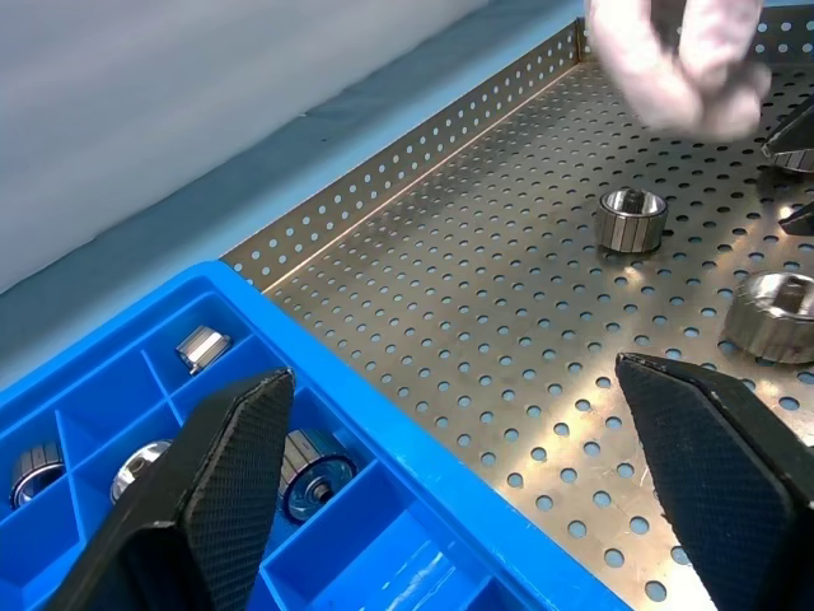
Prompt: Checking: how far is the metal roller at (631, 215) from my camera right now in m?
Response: 0.285

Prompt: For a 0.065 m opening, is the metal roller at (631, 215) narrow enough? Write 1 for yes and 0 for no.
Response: 1

